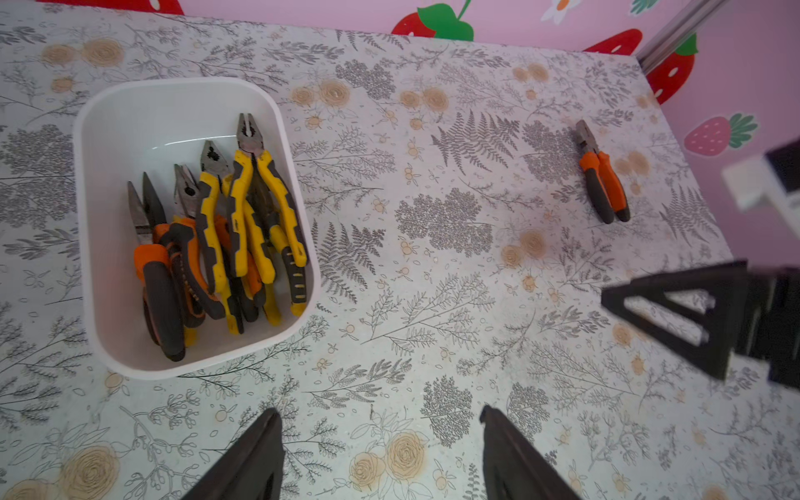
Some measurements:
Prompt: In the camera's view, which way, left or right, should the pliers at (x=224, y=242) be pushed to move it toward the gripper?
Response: right

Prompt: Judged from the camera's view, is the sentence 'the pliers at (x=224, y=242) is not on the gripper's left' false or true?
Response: false

